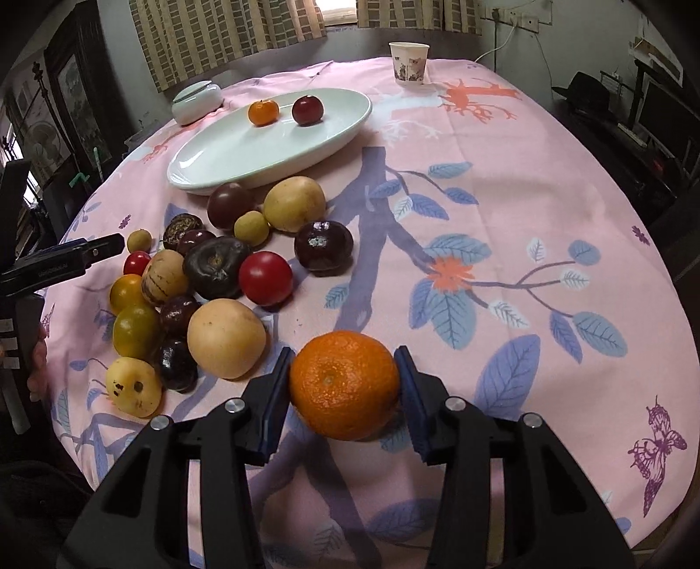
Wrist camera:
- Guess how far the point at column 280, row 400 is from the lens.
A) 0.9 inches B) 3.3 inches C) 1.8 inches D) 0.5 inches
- B
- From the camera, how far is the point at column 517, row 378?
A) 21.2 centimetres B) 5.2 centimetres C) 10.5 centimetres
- C
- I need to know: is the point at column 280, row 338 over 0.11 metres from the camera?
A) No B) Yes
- B
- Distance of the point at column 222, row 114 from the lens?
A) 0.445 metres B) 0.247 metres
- A
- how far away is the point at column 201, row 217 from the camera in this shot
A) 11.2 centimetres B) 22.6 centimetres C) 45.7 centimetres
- B
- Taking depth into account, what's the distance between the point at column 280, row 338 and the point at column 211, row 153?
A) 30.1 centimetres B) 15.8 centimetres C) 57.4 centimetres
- A
